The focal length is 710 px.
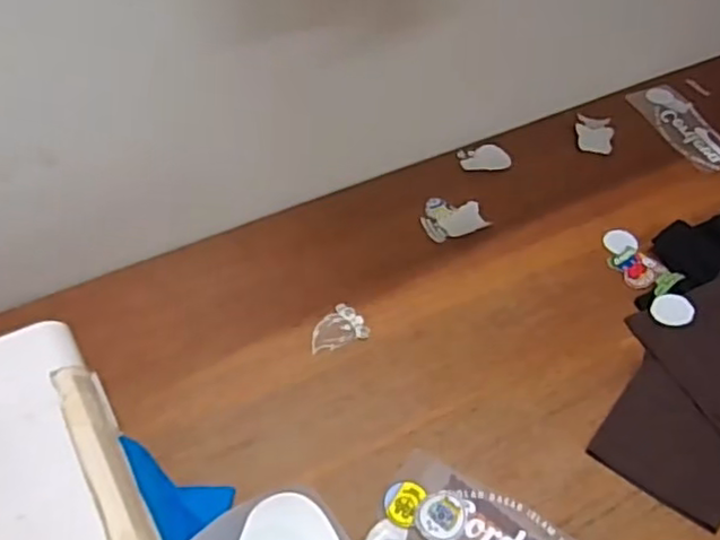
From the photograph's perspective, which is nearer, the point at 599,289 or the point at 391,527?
the point at 391,527

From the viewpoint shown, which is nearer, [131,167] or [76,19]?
[76,19]

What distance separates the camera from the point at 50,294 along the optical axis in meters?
1.063

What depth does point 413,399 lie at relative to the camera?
0.919m

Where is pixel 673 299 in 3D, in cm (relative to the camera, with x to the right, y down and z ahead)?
(46.0, 4.4, 100.5)

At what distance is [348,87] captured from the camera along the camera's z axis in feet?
3.553

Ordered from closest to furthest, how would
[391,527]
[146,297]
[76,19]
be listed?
1. [391,527]
2. [76,19]
3. [146,297]

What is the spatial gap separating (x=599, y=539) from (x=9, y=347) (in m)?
0.668

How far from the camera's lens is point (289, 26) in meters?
1.011

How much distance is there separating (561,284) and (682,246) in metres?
0.208

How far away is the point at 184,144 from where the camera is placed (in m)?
1.067

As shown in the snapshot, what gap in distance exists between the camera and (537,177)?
1190mm

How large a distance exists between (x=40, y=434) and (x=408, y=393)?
16.61 inches

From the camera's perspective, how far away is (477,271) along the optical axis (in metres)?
1.056

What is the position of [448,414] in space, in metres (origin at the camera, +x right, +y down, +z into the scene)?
(0.113, 0.182, 0.899)

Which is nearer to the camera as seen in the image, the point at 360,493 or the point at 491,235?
the point at 360,493

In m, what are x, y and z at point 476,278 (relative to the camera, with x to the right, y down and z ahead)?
(0.174, 0.013, 1.046)

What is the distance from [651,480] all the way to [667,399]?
0.378 ft

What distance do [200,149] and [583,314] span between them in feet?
2.006

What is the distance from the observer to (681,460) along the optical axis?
867mm

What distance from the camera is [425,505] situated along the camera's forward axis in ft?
2.722

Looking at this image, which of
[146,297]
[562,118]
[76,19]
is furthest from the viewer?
[562,118]

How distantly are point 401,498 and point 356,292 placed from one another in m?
0.307
